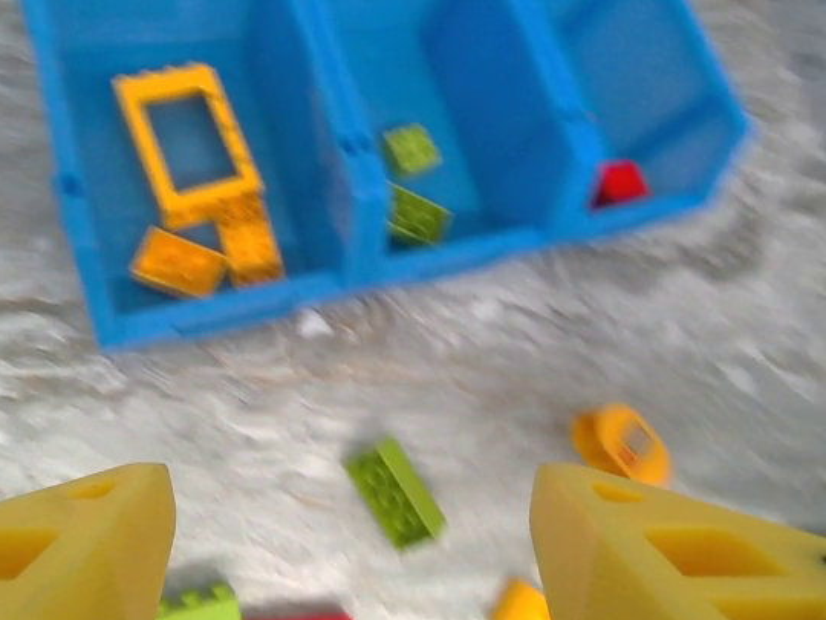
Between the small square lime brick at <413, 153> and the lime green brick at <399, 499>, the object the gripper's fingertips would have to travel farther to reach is the small square lime brick.
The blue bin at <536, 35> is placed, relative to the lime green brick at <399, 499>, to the right in this shot.
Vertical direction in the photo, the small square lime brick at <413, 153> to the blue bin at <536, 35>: up.
